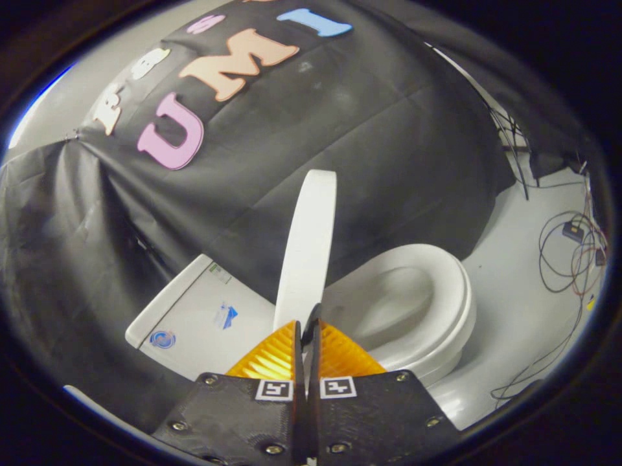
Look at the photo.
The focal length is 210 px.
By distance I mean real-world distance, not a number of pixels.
1. Please give distance of pixel 164,290 from pixel 233,260. Tell me briefly.
The Euclidean distance from pixel 164,290 to pixel 233,260 measures 49.7 cm.
2. Is pixel 436,265 more in the foreground than pixel 233,260? (Y/N)
Y
3. How far is it from pixel 246,292 over to pixel 375,197? Answer in a sentence.
The real-world distance between pixel 246,292 and pixel 375,197 is approximately 49.7 cm.
4. Camera-to-pixel 246,292 range? Tell me briefly.
In camera coordinates, pixel 246,292 has a depth of 52.2 cm.
5. Please identify which of pixel 164,290 and pixel 380,197 is nearest the camera. Answer in a sentence.
Comparing pixel 164,290 and pixel 380,197, the smaller distance from the camera belongs to pixel 164,290.
6. So how far is pixel 380,197 from pixel 436,265? Answer in a sentence.
The real-world distance between pixel 380,197 and pixel 436,265 is approximately 36.5 cm.
7. I'm checking: pixel 375,197 further than 30 cm from the camera? (Y/N)
Y
8. For this image, determine the depth of pixel 160,116. Tell me briefly.
The camera is separated from pixel 160,116 by 56.2 cm.
